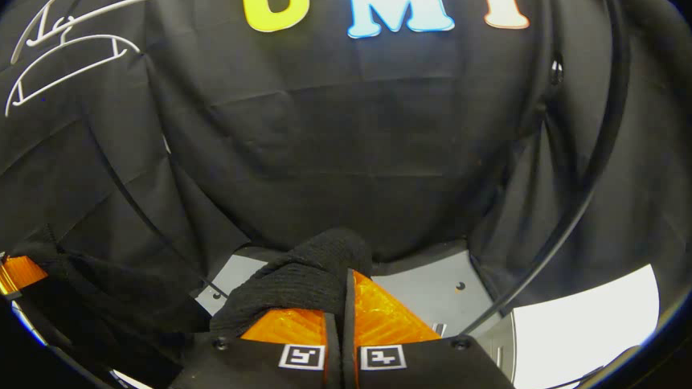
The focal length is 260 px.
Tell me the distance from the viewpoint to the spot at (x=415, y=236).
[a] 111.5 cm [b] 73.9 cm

a

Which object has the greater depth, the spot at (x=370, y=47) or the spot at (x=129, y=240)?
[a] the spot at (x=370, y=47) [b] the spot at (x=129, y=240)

b

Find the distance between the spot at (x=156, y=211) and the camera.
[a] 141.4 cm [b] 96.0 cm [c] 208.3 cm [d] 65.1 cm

b

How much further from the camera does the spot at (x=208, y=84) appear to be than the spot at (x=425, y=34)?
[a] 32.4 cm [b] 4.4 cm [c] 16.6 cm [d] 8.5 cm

c

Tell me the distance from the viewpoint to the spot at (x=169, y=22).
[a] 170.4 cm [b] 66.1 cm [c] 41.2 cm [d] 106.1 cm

b

